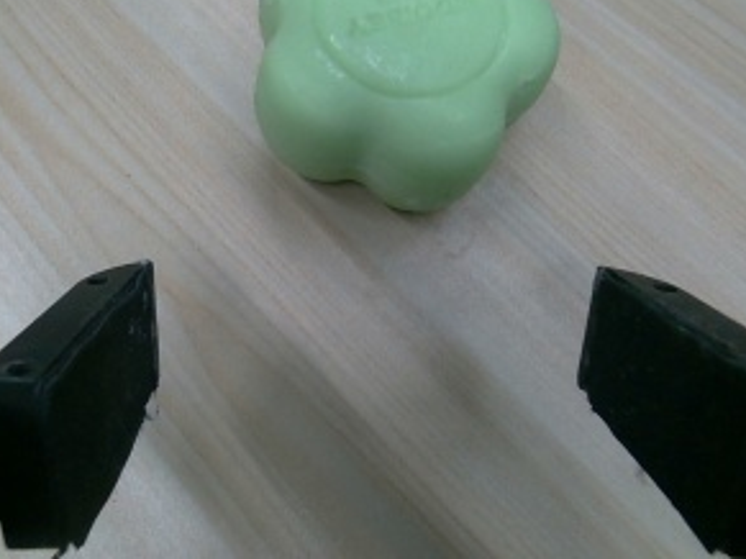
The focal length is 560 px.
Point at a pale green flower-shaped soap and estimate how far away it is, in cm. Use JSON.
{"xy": [411, 37], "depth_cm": 10.7}
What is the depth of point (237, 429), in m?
0.124
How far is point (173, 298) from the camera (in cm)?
13.0
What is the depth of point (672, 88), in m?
0.148
